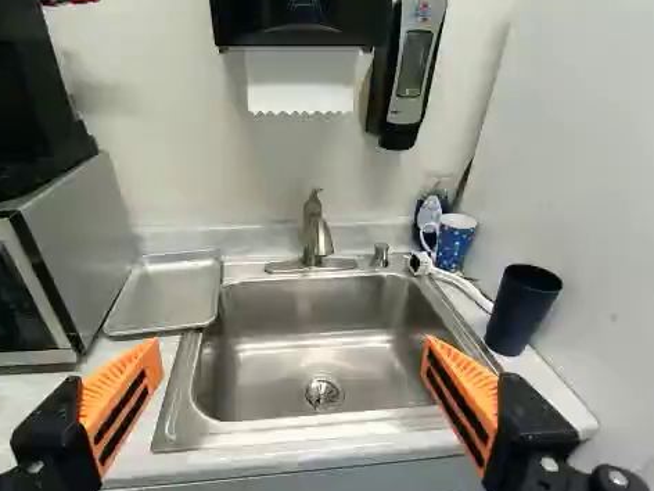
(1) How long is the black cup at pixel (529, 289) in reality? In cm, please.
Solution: ~17.6 centimeters.
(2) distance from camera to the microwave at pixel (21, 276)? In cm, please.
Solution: ~50.6 centimeters.
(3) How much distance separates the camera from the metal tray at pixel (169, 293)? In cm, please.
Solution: ~82.4 centimeters.
